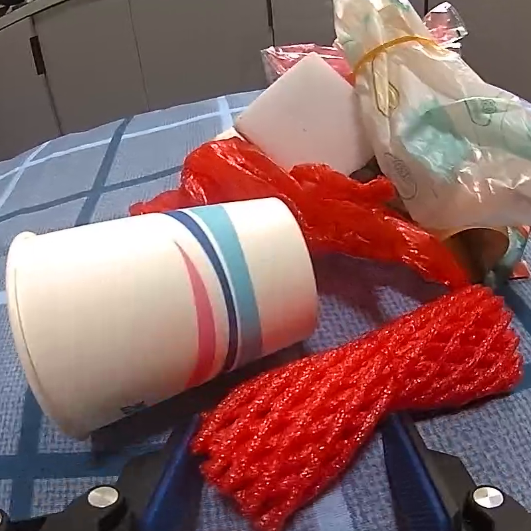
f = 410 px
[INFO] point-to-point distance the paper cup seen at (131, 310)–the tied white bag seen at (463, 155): 120 millimeters
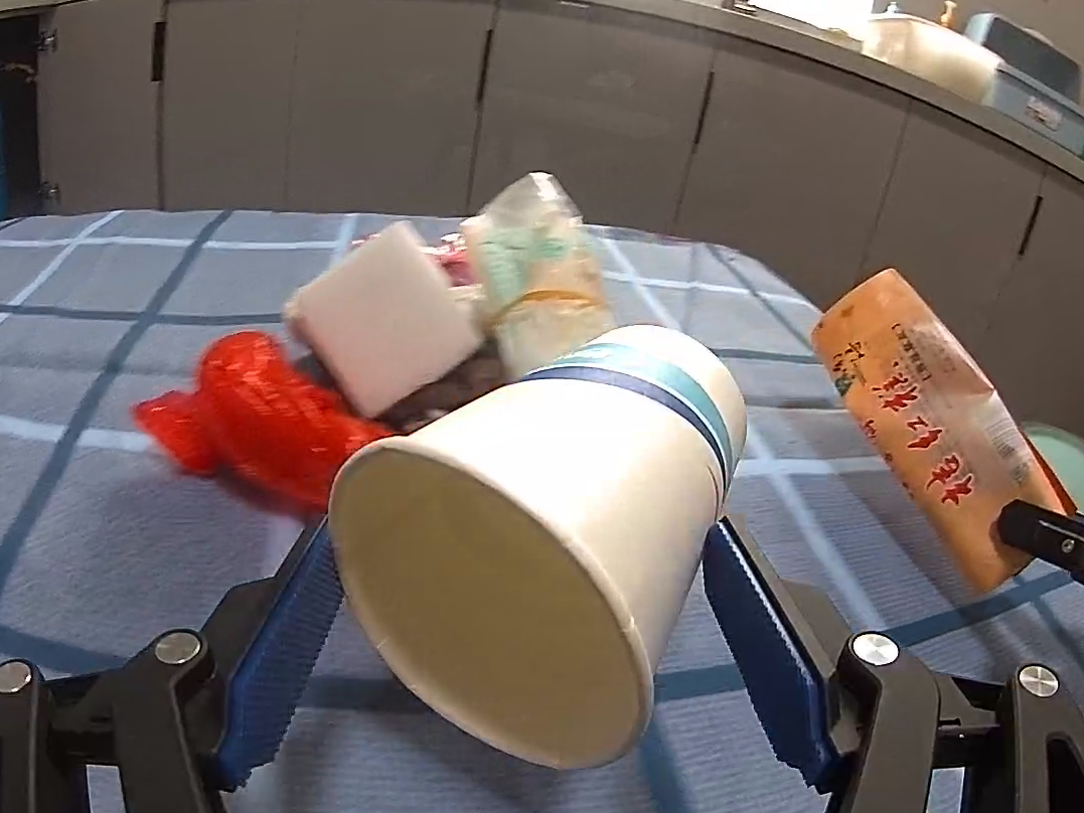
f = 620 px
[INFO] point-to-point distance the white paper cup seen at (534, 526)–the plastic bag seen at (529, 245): 174 millimeters
